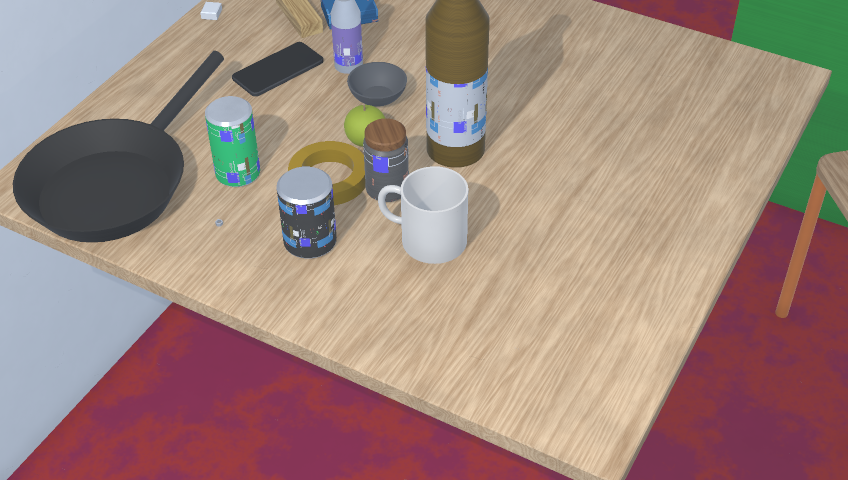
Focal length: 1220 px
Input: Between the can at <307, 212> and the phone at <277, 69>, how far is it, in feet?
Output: 1.4
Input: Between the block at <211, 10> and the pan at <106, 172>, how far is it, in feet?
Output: 1.3
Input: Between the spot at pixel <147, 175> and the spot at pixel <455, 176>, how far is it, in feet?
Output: 1.5
